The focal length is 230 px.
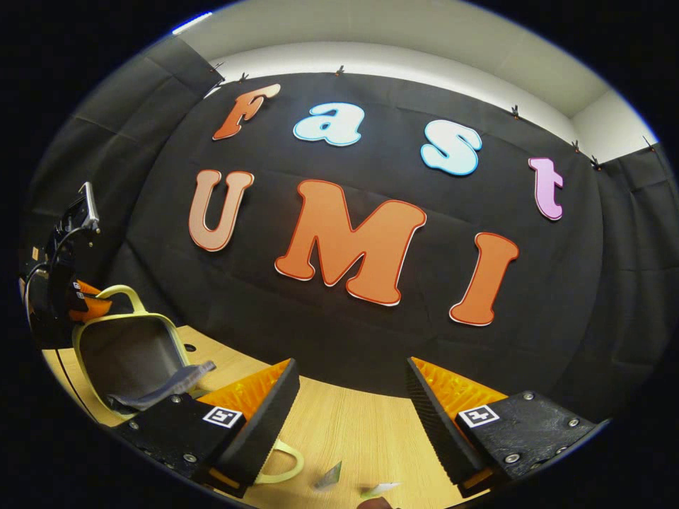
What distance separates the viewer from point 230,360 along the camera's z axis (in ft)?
1.938

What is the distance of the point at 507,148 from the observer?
521mm

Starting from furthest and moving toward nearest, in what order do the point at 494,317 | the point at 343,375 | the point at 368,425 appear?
the point at 343,375 > the point at 494,317 > the point at 368,425

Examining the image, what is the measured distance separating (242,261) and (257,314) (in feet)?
0.598

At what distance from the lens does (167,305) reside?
680 millimetres

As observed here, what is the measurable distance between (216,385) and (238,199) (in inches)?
24.11

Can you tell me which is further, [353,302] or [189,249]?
[189,249]

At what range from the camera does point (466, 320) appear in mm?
532

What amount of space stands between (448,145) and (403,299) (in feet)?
1.734

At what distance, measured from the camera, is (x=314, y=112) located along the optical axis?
2.071 feet

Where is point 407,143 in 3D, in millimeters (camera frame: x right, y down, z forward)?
(193, -374, 574)

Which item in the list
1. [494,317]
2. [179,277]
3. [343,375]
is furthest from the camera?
[179,277]

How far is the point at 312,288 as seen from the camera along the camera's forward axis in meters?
0.595

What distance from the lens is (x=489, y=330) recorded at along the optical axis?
1.708 ft

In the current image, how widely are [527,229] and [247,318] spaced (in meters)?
0.917

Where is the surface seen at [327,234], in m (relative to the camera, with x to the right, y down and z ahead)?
(-0.032, -0.059, 0.586)

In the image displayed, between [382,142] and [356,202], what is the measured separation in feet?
0.767

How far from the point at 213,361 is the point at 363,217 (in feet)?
2.178

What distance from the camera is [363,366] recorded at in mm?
584

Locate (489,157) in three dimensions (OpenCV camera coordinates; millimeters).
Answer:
(458, -350, 532)

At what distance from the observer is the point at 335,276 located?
58.1 centimetres

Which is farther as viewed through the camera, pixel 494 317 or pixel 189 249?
pixel 189 249
